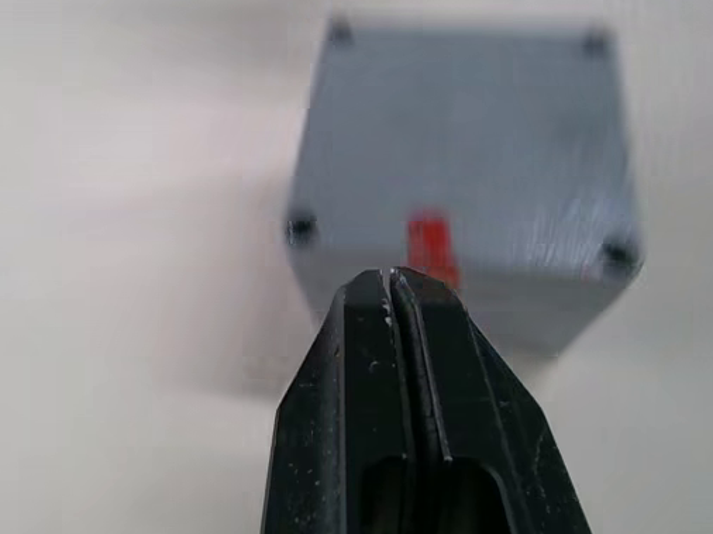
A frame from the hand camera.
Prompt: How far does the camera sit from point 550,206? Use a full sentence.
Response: Relative to the camera, point 550,206 sits at a depth of 12.4 cm.

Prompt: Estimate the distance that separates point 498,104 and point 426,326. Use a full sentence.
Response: Measured point to point, point 498,104 and point 426,326 are 8.4 cm apart.

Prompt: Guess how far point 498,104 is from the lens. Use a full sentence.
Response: Looking through the camera, point 498,104 is about 13.6 cm away.

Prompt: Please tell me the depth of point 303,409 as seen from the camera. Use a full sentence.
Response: The distance from the camera to point 303,409 is 6.4 cm.

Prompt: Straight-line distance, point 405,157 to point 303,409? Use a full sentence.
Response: The actual distance between point 405,157 and point 303,409 is close to 8.1 cm.

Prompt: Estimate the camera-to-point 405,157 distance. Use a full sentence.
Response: The camera is separated from point 405,157 by 13.1 cm.

